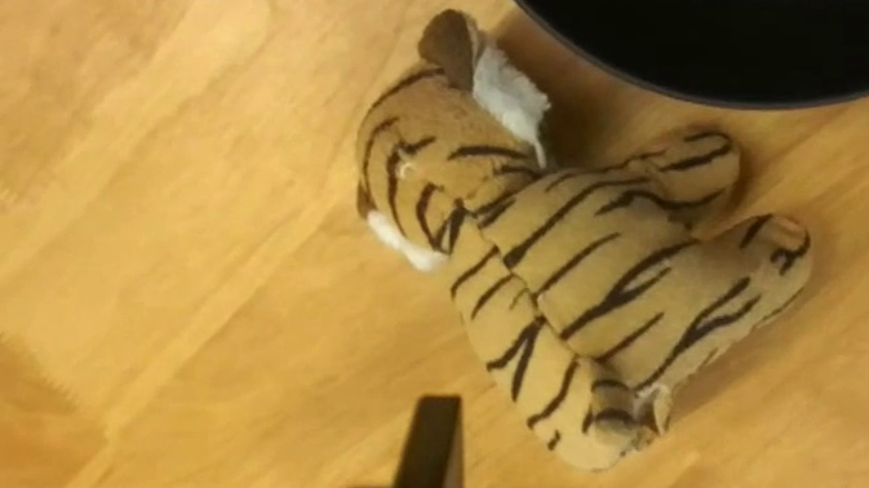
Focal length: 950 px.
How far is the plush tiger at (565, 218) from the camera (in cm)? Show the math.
Physical size ≈ 11.4 cm
Edge pixels: (416, 70), (710, 363)
Size in the image = √((710 - 416)² + (363 - 70)²) = 415 px
Depth = focal length × physical size / size in the image = 950 × 11.4 / 415 = 26.1 cm
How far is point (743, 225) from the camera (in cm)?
27.8
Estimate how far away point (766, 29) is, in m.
0.258
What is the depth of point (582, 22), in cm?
24.2
